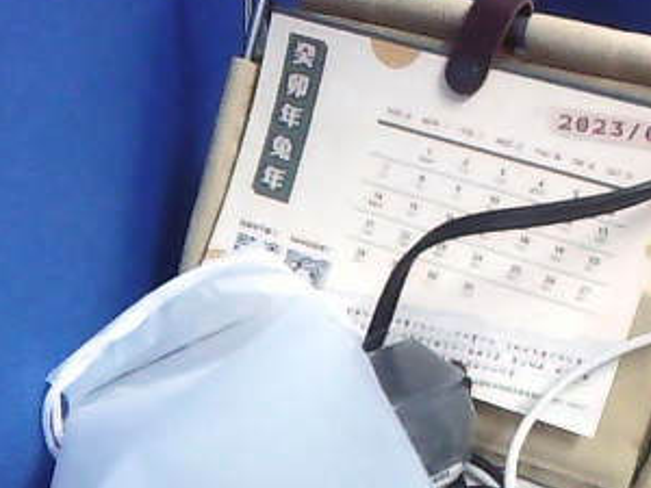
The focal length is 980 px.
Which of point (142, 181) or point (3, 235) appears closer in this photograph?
point (3, 235)

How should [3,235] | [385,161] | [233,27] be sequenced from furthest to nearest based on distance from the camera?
[233,27]
[385,161]
[3,235]

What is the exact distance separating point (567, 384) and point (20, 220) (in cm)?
17.9

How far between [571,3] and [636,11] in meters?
0.034

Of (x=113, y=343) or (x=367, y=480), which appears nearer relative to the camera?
(x=367, y=480)

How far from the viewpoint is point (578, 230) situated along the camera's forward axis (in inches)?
13.09

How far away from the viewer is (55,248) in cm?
31.5

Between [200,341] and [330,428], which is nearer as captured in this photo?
[330,428]

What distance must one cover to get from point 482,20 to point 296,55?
7.3cm

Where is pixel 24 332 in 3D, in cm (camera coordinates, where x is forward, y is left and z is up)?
(29.9, 8.7, -2.7)

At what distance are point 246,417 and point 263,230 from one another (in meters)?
0.108

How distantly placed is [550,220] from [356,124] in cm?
10.0

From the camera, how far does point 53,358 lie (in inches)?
12.65

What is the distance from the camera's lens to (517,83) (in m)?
0.343

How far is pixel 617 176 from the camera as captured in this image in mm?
327

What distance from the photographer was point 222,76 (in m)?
0.479

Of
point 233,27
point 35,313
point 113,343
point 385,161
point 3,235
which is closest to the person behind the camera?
point 3,235

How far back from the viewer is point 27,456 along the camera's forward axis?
30.9 cm

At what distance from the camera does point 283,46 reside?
1.244ft

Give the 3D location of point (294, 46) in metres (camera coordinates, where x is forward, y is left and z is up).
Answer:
(0.377, 0.011, 0.072)

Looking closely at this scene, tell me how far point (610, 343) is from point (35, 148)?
7.47 inches

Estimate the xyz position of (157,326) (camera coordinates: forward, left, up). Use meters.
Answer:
(0.333, 0.055, -0.028)

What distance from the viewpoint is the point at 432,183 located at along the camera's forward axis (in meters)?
0.355
